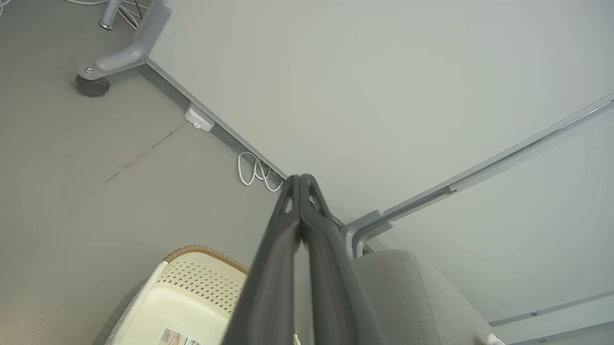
Nearer to camera: the spot at <542, 297>, or the spot at <333, 78>? Answer: The spot at <333, 78>
I need to know: is the spot at <474, 62> nearer the camera than the spot at <126, 270> is? (yes/no) Answer: No
Estimate the real-world distance between the spot at <268, 101> and the spot at <333, 78>. Give it in cm. A rough figure will do. Write numbers in words. Answer: Twenty centimetres
how far apart the spot at <542, 297> and the spot at <126, 270>
Give it in cm. A rough figure will do. Write numbers in words. Answer: One hundred seventy-six centimetres
Can you measure the spot at <474, 62> to the spot at <313, 127> in cm? A rough figure will do. Write numbers in words. Answer: Forty-six centimetres
depth from camera for the spot at <282, 86>
Give it in cm. A rough figure will do. Write numbers in words. Answer: Sixty-eight centimetres
How far off is the spot at <313, 127> from whoever took this picture in cm? A rough figure will do. Write numbers in words. Answer: Seventy-four centimetres
